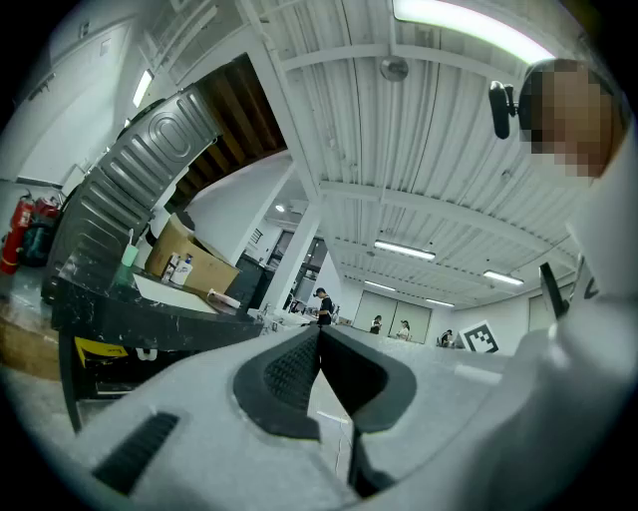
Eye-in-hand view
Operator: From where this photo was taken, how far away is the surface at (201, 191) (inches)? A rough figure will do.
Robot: 88 inches
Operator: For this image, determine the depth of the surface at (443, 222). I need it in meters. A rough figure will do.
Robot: 2.06 meters
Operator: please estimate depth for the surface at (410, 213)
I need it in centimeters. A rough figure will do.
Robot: 225 centimeters
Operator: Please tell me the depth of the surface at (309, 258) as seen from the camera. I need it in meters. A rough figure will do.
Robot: 5.36 meters
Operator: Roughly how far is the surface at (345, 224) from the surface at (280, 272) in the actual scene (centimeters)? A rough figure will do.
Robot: 185 centimeters
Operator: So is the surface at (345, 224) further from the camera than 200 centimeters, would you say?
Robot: yes
